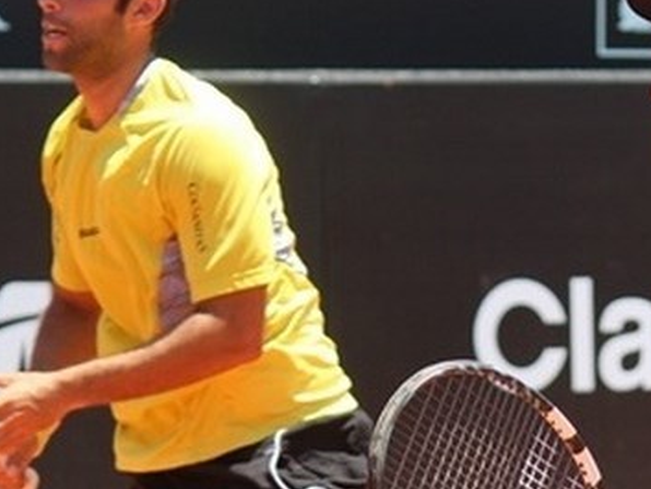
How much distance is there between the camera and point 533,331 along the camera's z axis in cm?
1780

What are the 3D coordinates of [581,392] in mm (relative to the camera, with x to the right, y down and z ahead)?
(803, 462, 17880)

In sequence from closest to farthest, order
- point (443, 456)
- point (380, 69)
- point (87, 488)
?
1. point (443, 456)
2. point (87, 488)
3. point (380, 69)

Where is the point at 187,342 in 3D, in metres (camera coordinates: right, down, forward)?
(-0.26, 0.18, 10.81)

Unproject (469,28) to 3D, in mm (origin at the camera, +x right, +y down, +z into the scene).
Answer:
(525, -788, 20870)

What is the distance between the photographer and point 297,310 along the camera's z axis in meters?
11.4

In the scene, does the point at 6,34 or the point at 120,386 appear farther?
the point at 6,34

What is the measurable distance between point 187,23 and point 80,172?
29.4ft

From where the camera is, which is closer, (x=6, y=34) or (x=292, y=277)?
(x=292, y=277)

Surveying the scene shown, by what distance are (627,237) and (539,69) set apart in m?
2.74

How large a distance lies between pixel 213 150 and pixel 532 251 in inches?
271

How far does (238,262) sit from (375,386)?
6.82m

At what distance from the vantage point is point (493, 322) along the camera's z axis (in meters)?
17.8

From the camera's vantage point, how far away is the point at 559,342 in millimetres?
17834

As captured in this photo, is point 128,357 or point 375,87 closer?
point 128,357

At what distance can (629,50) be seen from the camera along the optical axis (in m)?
21.0

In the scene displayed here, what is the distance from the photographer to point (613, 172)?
59.4 feet

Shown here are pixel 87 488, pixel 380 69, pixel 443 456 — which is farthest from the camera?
pixel 380 69

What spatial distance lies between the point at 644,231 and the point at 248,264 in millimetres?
7265

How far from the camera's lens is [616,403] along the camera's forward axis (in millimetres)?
17925

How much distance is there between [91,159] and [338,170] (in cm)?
631

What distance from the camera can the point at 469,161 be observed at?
1795cm

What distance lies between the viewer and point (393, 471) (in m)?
11.0
